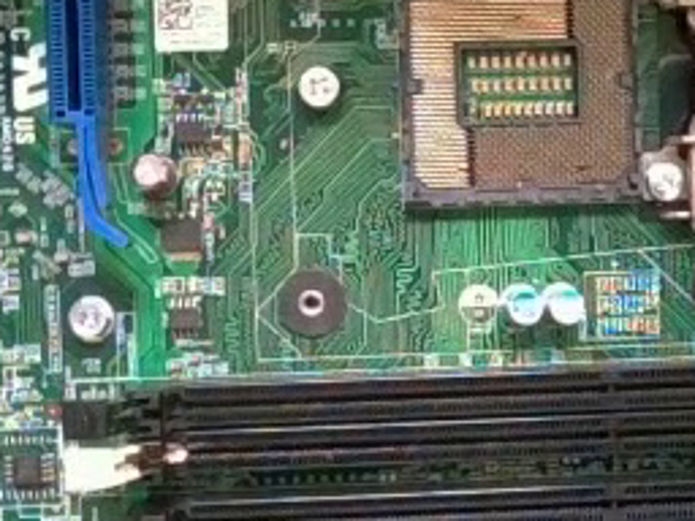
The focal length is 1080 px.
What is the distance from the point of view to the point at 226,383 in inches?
7.39

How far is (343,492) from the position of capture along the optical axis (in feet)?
0.613

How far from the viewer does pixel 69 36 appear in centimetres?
18.7

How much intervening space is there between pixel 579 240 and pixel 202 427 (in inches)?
2.93

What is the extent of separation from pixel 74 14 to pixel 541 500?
4.58 inches

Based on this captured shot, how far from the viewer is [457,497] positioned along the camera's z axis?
186mm

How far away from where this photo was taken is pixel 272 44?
193 millimetres

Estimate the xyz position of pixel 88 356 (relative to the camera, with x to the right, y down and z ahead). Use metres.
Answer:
(-0.046, 0.017, 0.194)

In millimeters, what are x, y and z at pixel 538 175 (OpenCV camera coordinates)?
(34, -15, 189)

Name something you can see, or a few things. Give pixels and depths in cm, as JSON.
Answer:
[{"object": "green motherboard", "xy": [299, 183], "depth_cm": 19.3}, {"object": "CPU socket", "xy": [500, 88], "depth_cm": 19.1}]

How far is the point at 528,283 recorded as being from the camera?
0.191 meters

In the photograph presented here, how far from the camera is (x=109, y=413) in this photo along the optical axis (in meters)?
0.175

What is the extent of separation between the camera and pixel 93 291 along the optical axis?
0.194m

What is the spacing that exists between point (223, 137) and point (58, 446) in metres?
0.062

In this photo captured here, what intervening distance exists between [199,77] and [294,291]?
4.1 centimetres
